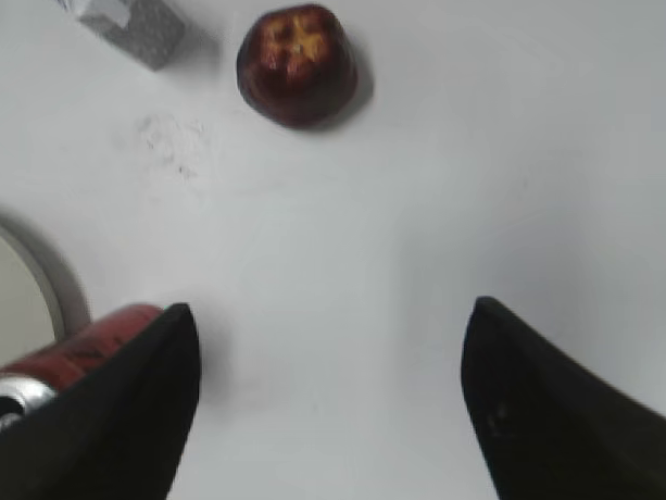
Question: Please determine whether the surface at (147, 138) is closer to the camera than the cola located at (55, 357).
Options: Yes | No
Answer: No

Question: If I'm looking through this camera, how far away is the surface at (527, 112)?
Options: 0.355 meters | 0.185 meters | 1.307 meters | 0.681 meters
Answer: 0.355 meters

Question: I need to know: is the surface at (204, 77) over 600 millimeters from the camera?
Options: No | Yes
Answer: No

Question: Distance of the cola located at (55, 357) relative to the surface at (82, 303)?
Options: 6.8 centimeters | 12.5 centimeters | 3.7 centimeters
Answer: 12.5 centimeters

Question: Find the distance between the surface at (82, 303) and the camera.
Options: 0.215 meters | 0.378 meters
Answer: 0.378 meters

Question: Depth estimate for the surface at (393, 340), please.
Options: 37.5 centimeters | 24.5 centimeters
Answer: 37.5 centimeters

